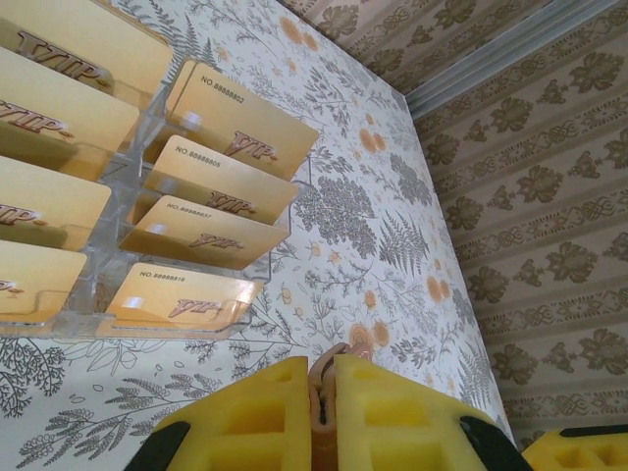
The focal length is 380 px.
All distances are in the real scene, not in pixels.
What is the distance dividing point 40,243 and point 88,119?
0.061 m

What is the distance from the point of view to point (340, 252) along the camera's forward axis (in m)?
0.414

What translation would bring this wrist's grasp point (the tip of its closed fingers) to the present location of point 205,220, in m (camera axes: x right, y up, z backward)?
(-0.063, 0.043, -0.114)

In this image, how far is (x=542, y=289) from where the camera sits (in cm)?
63.5

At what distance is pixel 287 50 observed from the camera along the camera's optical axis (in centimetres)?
48.0

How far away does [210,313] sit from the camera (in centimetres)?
24.2

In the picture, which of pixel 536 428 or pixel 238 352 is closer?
pixel 238 352

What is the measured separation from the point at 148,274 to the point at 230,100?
9.9 centimetres

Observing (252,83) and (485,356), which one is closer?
(252,83)

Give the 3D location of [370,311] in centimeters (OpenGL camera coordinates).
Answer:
(5.8, -8.2, -41.9)

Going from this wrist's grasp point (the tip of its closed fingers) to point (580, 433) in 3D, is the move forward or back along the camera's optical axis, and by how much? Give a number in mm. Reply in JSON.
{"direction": "forward", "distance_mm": 49}

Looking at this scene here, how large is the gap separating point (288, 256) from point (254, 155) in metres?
0.145

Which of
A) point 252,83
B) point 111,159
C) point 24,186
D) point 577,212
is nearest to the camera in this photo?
point 24,186

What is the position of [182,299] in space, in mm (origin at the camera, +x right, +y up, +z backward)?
(-79, -37, -222)

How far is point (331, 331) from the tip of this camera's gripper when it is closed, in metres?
0.272

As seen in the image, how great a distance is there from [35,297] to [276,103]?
311 mm

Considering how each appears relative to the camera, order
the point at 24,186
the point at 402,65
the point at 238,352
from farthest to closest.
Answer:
the point at 402,65 → the point at 238,352 → the point at 24,186

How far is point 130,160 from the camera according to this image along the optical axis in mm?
182

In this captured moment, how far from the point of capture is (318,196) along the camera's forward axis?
0.418 meters

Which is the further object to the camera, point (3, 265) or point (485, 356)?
point (485, 356)

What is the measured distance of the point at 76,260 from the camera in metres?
0.172

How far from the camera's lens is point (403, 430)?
0.060 metres

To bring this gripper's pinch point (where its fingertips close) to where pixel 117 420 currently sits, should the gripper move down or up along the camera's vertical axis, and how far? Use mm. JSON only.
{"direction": "down", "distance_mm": 65}

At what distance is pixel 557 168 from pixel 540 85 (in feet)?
0.502

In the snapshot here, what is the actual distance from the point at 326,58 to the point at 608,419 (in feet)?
2.223

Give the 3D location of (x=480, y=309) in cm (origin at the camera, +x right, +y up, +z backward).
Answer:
(29.8, -13.4, -69.6)

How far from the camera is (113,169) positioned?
0.182m
